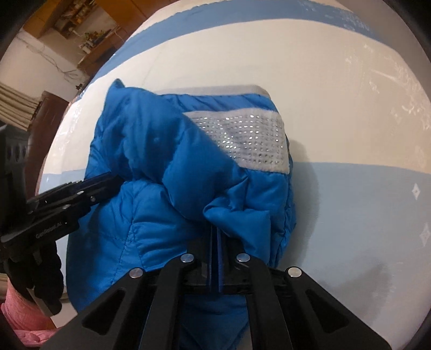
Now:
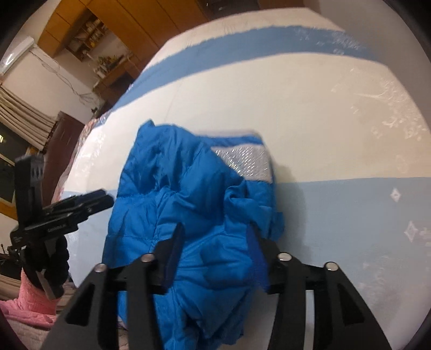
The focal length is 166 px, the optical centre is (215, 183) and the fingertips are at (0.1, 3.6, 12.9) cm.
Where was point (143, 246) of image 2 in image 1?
[113, 248]
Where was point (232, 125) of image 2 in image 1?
[225, 82]
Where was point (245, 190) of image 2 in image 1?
[247, 185]
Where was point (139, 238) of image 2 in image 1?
[108, 236]
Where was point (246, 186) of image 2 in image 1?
[249, 179]
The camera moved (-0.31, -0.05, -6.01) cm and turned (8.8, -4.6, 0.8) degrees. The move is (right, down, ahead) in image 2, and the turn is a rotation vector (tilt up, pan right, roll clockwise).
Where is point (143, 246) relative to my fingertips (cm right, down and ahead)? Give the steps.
Same point in image 1: (113, 248)
Lens distortion: too large to triangulate
Estimated depth ≈ 19.0 cm
Right of the camera ≈ -9.4 cm
Down from the camera ≈ 8.3 cm
Offset = (right, down, depth) − fingertips = (-9.4, 8.3, 19.0) − (0.1, 3.6, 12.9) = (-9.5, 4.7, 6.1) cm
Would closing now pinch that exact spot? no
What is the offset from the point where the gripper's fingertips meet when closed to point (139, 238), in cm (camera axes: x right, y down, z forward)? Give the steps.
Same point in image 1: (108, 236)
Lens distortion: too large to triangulate
Estimated depth ≈ 19.7 cm
Right of the camera ≈ -10.2 cm
Down from the camera ≈ 7.4 cm
Offset = (right, down, depth) − fingertips = (-10.2, 7.4, 19.7) − (0.1, 3.6, 12.9) = (-10.3, 3.8, 6.8) cm
Would closing now pinch that exact spot? no
